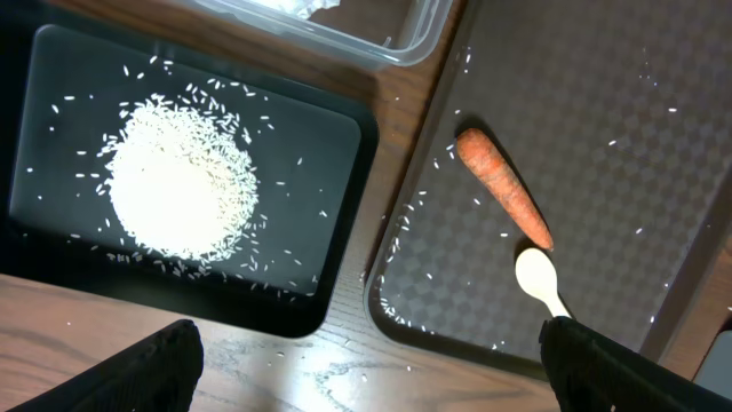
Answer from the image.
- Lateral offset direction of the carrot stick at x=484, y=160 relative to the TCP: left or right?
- Right
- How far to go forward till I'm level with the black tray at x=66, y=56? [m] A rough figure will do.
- ~0.22 metres
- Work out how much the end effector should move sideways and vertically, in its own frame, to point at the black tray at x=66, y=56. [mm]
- Left: 223 millimetres, up: 52 millimetres
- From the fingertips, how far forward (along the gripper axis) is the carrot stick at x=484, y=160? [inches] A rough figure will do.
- ~8 inches
